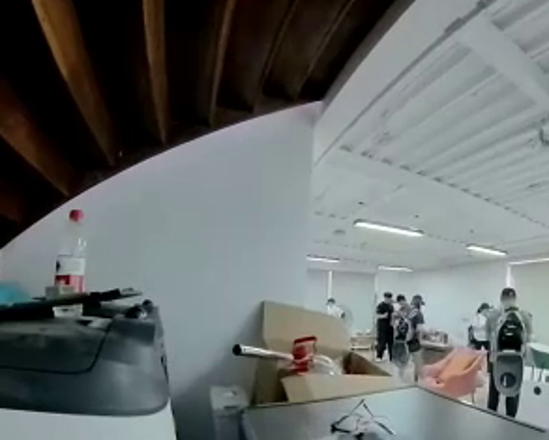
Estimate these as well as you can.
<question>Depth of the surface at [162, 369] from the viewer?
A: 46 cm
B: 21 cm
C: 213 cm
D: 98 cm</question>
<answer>A</answer>
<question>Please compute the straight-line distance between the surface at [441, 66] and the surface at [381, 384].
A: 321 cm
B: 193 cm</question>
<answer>B</answer>
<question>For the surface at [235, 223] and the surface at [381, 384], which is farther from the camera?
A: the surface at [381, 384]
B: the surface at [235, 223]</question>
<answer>B</answer>
